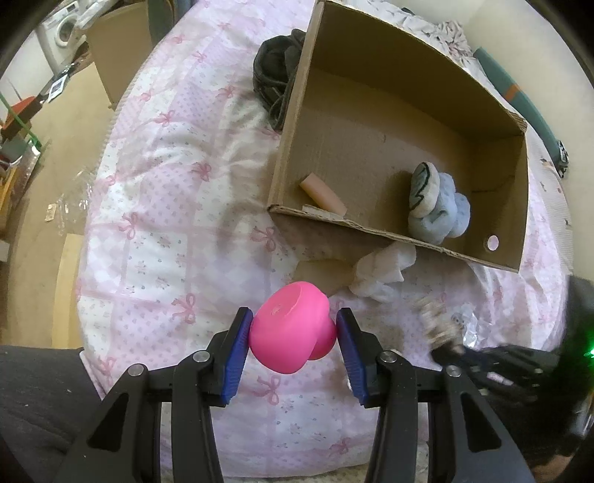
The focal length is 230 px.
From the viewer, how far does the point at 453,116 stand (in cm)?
20.2

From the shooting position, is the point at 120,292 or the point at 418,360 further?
the point at 418,360

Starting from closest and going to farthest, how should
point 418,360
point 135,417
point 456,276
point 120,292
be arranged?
point 135,417, point 120,292, point 418,360, point 456,276

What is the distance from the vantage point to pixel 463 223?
0.209m

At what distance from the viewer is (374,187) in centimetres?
22.4

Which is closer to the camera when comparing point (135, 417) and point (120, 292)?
point (135, 417)

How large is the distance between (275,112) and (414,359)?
31.1cm

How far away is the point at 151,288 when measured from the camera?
159mm

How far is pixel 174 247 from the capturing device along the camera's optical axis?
17.0cm

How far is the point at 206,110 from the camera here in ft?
0.695

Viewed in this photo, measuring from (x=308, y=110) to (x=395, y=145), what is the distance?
10.6 centimetres

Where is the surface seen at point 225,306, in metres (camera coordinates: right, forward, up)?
(-0.054, 0.170, -0.042)

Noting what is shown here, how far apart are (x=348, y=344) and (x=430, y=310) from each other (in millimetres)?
174

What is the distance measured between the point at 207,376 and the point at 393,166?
0.254m

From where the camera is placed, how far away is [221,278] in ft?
0.565

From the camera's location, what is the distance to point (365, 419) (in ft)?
0.511

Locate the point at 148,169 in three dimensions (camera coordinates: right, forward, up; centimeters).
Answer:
(-14.3, 18.0, 8.2)

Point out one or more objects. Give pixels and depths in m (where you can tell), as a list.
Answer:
- washing machine (61, 27)
- toy (293, 330): 0.089 m
- pink bow-print quilt (156, 207): 0.170 m
- peach roll (323, 193): 0.206 m
- box (393, 111): 0.218 m
